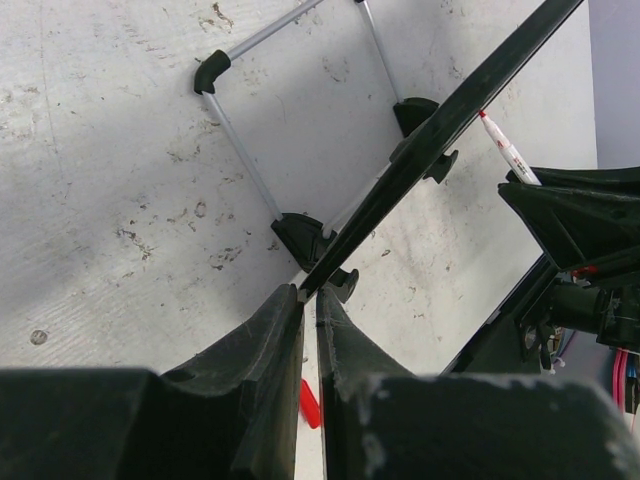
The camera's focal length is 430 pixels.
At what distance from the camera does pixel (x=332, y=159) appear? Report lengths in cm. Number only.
30.6
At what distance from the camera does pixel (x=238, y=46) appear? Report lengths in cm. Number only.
24.8
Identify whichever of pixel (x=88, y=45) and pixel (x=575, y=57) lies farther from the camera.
pixel (x=575, y=57)
